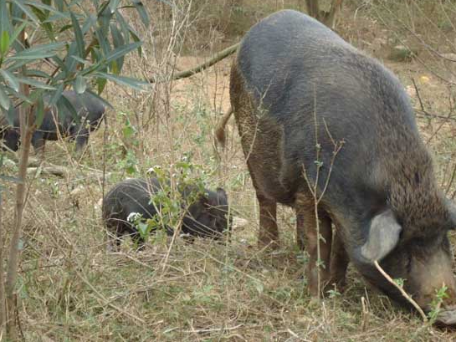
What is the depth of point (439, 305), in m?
4.355
